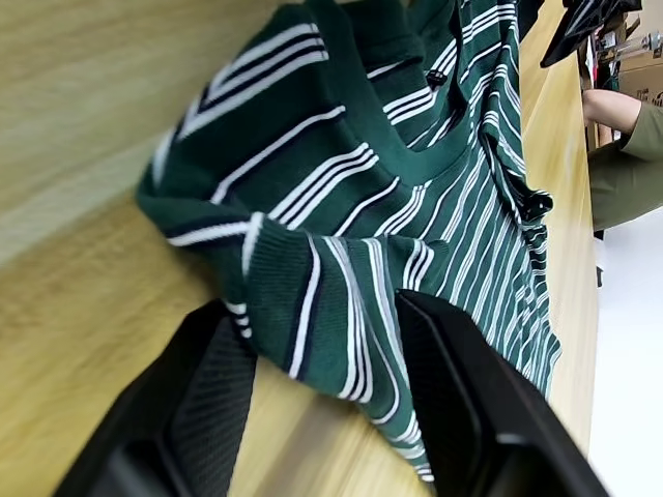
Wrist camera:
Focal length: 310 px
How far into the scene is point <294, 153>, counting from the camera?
10.1 cm.

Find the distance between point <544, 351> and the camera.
34.2 cm.

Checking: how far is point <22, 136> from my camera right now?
6.6 cm.

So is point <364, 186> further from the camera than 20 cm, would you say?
Nope.

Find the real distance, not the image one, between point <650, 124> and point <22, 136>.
133.8 cm.

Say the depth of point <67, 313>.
7.1 cm.

